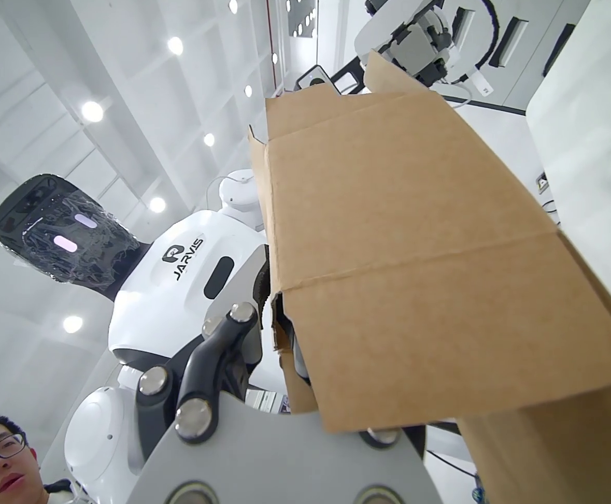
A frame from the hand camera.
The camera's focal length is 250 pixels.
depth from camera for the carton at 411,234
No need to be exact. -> Approximately 7 centimeters
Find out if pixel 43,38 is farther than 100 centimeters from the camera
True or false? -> True
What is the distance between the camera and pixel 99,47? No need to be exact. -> Approximately 265 centimeters
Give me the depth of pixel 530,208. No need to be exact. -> Approximately 7 centimeters
